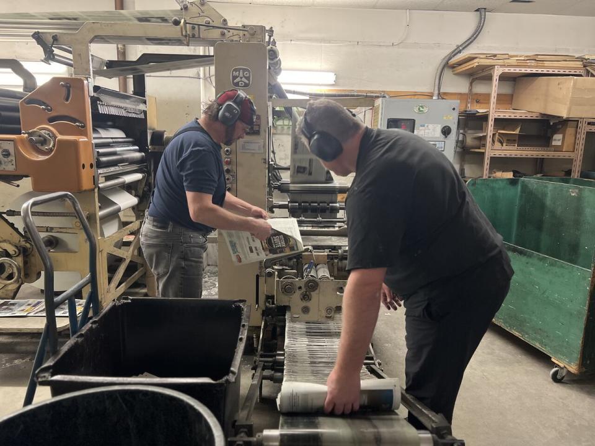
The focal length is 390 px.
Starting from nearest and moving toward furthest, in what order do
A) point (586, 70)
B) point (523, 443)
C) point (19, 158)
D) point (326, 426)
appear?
point (326, 426) → point (523, 443) → point (19, 158) → point (586, 70)

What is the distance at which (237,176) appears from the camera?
2.39m

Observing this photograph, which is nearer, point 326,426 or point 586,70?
point 326,426

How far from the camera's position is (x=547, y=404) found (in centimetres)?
203

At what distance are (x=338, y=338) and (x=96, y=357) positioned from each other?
3.72ft

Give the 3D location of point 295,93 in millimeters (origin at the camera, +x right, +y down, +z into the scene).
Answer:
(-23, -1377, 4102)

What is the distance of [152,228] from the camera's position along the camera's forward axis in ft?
6.24

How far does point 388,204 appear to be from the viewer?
1005 mm

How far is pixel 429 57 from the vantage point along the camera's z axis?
14.4 feet

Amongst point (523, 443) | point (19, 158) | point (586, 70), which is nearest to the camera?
point (523, 443)

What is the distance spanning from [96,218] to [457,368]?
2058mm

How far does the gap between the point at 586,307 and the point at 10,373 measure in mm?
3199

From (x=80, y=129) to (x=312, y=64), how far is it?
2895 millimetres

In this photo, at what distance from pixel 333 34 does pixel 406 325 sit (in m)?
3.86

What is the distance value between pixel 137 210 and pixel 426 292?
2780 millimetres

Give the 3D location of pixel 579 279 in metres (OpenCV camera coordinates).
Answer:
(1.56, 0.31, 2.14)

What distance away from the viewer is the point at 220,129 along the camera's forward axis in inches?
71.9

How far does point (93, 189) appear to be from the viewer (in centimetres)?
226

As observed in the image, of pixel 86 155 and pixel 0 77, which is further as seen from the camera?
pixel 0 77

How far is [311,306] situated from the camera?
2.10 m

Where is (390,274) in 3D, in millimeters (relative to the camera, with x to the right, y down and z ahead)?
(303, 167, 1265)

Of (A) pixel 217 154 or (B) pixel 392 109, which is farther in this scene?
(B) pixel 392 109

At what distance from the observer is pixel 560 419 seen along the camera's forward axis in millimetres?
1912
